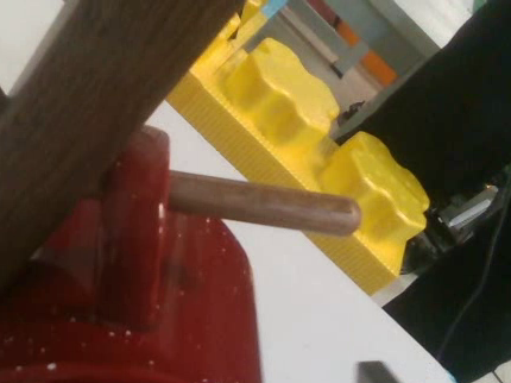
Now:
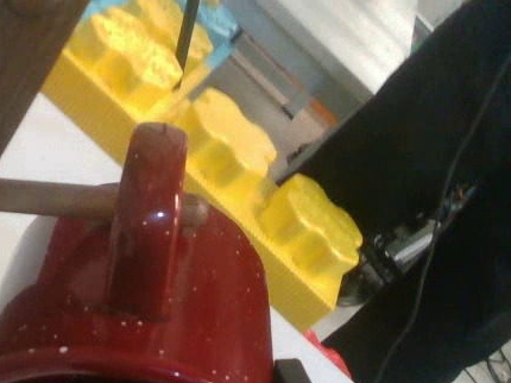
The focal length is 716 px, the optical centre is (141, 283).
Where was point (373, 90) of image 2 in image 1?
[439, 44]
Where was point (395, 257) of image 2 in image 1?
[449, 224]
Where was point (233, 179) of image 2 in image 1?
[293, 135]
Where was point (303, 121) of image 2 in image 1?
[353, 80]
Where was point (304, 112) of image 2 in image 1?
[354, 70]
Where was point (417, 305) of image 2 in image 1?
[484, 273]
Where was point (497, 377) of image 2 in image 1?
out of view
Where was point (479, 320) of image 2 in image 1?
out of view
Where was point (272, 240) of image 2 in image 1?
hidden
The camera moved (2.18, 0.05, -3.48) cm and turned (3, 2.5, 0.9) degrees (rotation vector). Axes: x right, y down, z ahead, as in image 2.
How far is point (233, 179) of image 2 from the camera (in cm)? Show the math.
In image 1: (293, 135)
Lens distortion: small
With the camera's turn undone = (293, 135) rotated by (-3, -2.5, -0.9) degrees = (257, 173)
Shift in x = 257 − 233 = 24 px
Pixels from centre = 257 − 141 = 116 px
Depth = (focal length × move right − pixels from centre × move ahead) ÷ shift = (716 × 2.18 − 116 × (-3.48)) ÷ 24 = (1560.88 − (-403.68)) ÷ 24 = 1964.56 ÷ 24 = 81.9 cm
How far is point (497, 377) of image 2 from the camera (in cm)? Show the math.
In image 1: out of view, so can't triangulate
Estimated depth ≈ 243.5 cm
